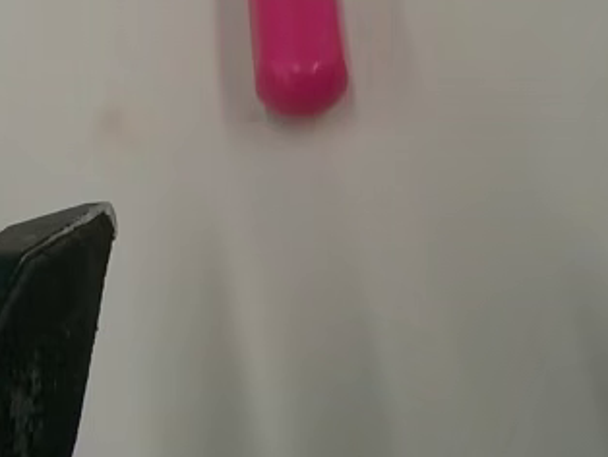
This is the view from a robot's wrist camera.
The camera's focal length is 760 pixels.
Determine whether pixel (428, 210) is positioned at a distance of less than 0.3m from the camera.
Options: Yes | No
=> Yes
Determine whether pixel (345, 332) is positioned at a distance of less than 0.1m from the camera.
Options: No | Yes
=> No
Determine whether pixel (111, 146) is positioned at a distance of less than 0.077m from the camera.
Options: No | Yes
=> No
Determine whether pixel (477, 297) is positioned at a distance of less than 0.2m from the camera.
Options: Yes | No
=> Yes
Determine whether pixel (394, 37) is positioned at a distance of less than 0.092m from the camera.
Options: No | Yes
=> No
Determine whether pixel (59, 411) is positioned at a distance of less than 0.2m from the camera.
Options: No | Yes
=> Yes
